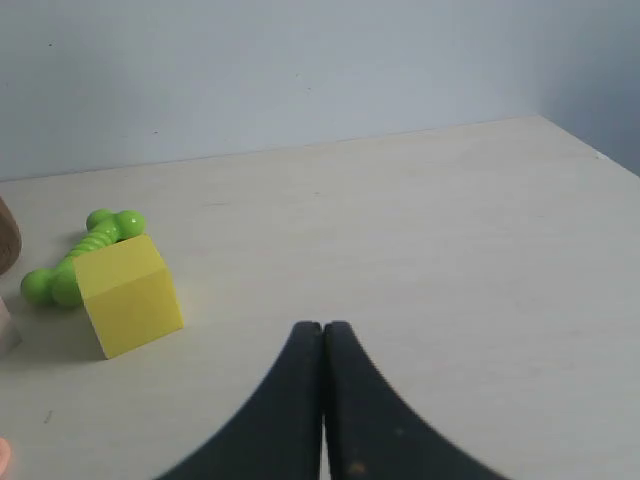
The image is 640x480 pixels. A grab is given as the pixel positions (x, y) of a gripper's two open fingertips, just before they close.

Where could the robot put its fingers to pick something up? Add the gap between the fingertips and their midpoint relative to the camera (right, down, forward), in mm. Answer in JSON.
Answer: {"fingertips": [[72, 314], [179, 274]], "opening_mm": 81, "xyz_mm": [-149, 58, 389]}

